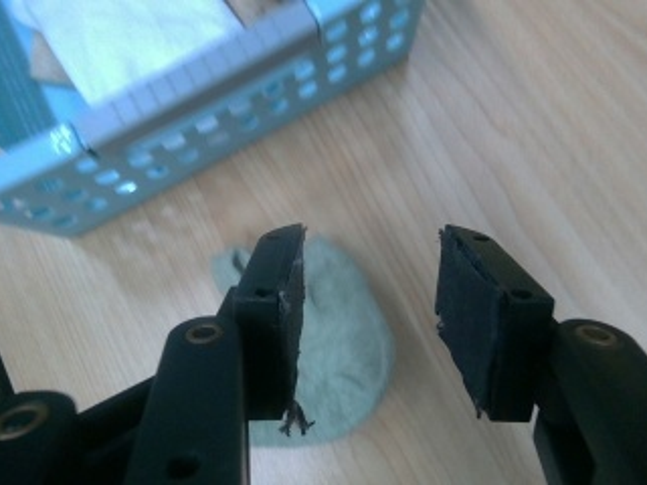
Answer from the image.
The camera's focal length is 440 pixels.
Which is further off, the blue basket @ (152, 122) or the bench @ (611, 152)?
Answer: The bench.
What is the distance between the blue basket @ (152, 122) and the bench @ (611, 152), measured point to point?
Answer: Roughly 20.0 cm.
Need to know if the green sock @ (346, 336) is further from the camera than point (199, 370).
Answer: Yes.
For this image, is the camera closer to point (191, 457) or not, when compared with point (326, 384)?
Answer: Yes.
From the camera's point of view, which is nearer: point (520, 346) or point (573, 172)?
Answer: Point (520, 346).
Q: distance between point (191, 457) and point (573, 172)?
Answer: Roughly 21.0 cm.
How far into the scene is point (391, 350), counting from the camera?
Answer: Roughly 18.2 cm.
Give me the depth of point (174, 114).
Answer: Roughly 13.6 cm.
